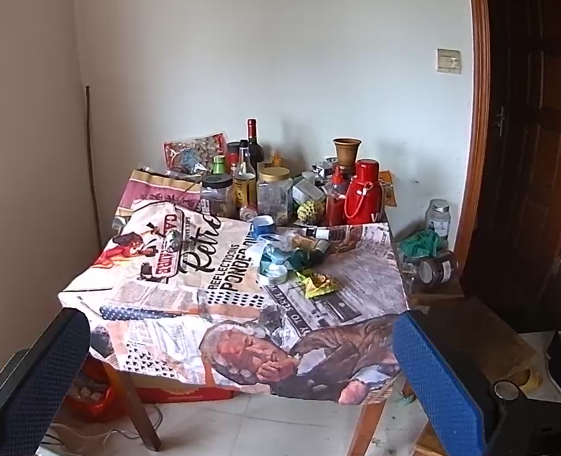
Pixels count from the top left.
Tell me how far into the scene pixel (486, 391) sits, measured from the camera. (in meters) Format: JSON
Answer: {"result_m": 0.074}
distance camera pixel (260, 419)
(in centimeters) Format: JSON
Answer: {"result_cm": 121.4}
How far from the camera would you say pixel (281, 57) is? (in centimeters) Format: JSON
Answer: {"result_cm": 114.2}
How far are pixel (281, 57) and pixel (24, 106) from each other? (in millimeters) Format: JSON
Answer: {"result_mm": 920}
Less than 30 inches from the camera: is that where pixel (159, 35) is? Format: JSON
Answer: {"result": false}
